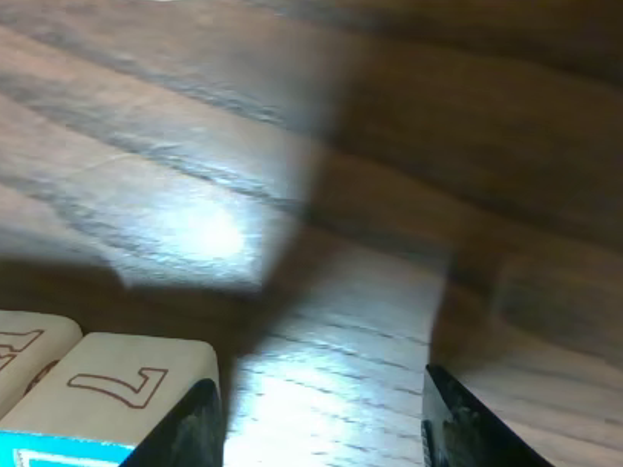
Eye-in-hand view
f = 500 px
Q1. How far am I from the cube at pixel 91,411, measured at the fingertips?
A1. 3.8 centimeters

